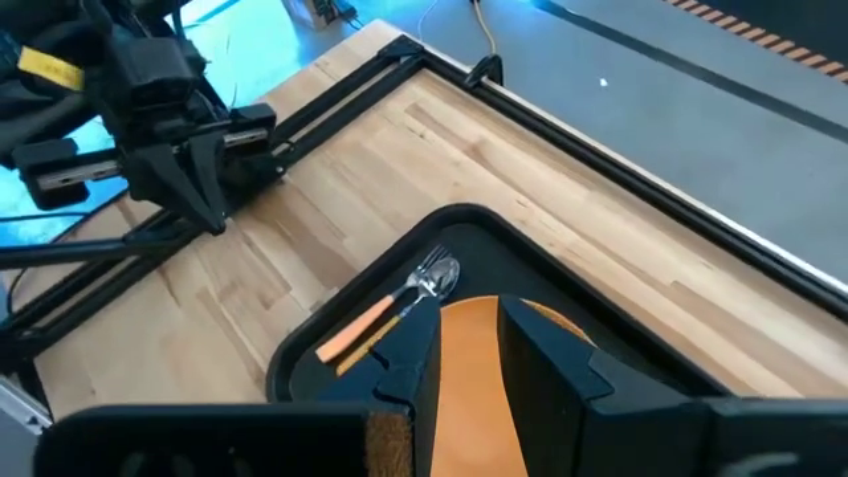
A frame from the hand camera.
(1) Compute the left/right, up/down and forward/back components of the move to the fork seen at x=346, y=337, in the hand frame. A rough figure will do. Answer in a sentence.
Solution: The fork seen at x=346, y=337 is 11 cm left, 23 cm down and 34 cm forward.
